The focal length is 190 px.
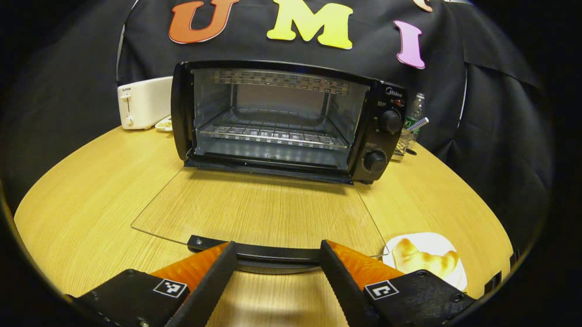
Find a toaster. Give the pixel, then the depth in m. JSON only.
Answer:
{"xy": [145, 103], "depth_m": 0.350}

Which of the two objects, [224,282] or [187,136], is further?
[187,136]

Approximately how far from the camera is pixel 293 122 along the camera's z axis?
1.353ft

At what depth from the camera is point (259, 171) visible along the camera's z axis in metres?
0.265

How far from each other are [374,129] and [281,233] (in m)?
0.192

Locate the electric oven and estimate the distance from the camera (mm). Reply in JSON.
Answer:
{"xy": [285, 118], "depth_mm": 416}

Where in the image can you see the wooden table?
[86, 197]

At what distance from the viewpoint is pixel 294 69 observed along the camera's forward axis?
0.196 metres

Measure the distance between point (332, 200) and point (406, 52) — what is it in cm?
80.2

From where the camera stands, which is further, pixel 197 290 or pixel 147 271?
pixel 147 271

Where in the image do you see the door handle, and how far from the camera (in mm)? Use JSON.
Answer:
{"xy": [256, 253], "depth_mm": 143}

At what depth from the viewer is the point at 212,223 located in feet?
0.624

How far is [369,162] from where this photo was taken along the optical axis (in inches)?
9.95

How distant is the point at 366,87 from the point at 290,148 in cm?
15.5

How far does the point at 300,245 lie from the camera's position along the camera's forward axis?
0.181 meters

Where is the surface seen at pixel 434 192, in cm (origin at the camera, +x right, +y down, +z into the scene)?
(30.2, 6.8, 30.2)

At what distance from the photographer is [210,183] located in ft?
0.830

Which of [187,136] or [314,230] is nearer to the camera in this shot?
[314,230]

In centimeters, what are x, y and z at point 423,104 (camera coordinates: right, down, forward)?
(42.7, -21.5, 46.2)

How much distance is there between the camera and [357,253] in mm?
119

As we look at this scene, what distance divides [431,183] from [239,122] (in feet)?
1.479
